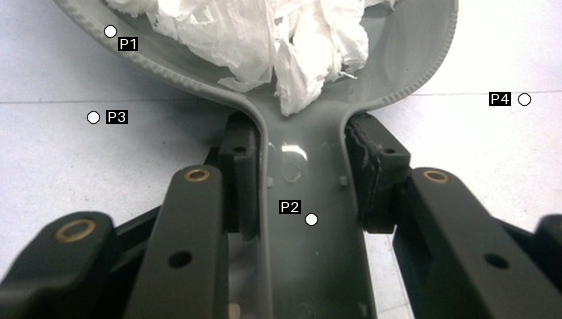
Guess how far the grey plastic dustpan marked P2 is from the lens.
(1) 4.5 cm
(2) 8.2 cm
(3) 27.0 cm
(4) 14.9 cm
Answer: 2
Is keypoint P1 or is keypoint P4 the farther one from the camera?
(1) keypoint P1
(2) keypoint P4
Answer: 2
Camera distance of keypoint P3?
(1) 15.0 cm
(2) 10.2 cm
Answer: 2
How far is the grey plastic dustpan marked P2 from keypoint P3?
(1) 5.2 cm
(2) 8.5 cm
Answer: 2
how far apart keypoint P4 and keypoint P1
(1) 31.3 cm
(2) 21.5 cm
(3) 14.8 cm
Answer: 2
